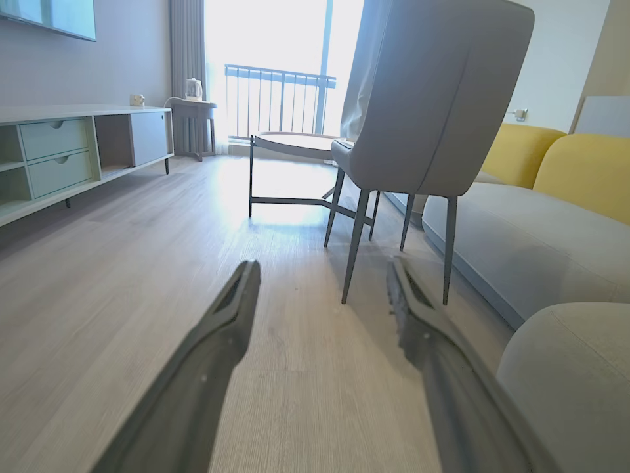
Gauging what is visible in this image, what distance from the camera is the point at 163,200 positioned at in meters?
2.119

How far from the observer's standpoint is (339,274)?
134.6 centimetres

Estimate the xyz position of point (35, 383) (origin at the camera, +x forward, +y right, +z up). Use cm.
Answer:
(76.8, -65.5, -34.5)

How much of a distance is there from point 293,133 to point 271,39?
2345 millimetres

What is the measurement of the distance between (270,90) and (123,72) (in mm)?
1676

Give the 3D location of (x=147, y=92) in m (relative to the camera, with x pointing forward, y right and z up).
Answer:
(3.107, -1.612, 1.389)

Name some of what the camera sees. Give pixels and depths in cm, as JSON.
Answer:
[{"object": "small round table", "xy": [294, 142], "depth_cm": 164.6}, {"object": "low TV cabinet", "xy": [32, 157], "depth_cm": 136.8}, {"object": "grey chair", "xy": [431, 98], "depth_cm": 85.3}]

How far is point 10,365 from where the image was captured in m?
0.811

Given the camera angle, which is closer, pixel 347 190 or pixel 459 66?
pixel 459 66

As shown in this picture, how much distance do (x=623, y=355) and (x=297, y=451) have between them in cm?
59.1

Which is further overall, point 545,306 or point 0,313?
point 0,313

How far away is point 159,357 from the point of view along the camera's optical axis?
871 millimetres

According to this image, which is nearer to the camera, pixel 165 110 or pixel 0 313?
pixel 0 313

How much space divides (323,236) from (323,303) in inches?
25.00

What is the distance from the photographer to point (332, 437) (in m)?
0.677

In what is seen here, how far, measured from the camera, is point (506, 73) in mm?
836

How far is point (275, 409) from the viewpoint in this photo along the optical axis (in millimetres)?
740

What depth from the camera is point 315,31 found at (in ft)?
12.003
